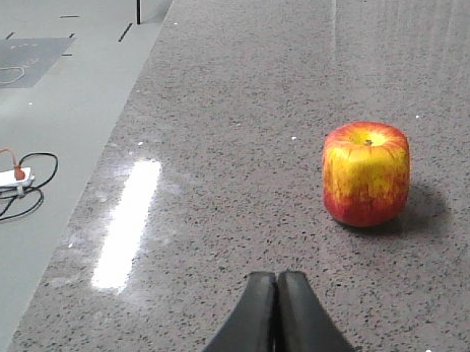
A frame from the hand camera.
Input: Tell me the distance from the camera to the apple.
Output: approximately 34.0 cm
Input: Can the hand, opened 3 cm, get around the apple? Yes or no?
Output: no
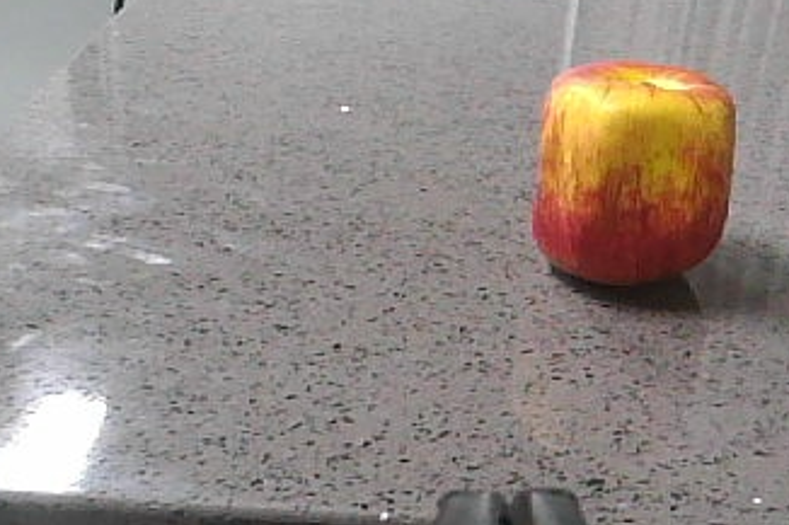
Input: Tell me the distance from the camera to the apple.
Output: approximately 36.2 cm
